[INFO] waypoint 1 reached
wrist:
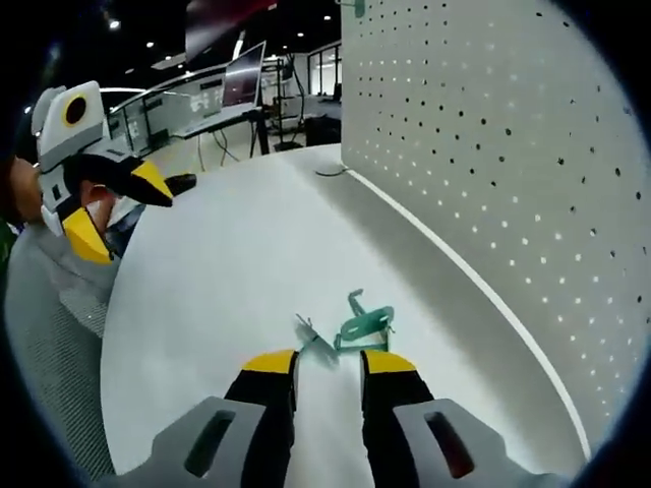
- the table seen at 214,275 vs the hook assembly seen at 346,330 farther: the table
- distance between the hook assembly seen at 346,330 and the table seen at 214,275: 0.15 meters
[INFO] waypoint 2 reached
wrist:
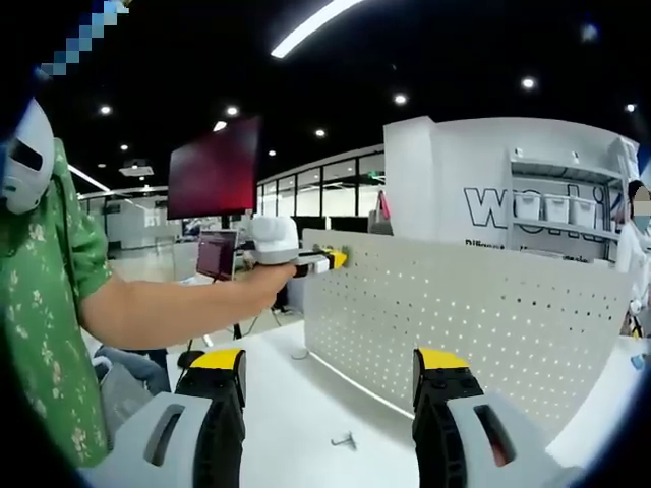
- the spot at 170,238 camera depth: 5.02 meters
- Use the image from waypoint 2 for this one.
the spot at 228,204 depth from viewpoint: 0.69 meters
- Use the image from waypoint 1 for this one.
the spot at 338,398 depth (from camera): 0.12 meters
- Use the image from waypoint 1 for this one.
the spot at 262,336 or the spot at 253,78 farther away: the spot at 253,78
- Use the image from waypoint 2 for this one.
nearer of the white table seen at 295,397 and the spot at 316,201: the white table seen at 295,397
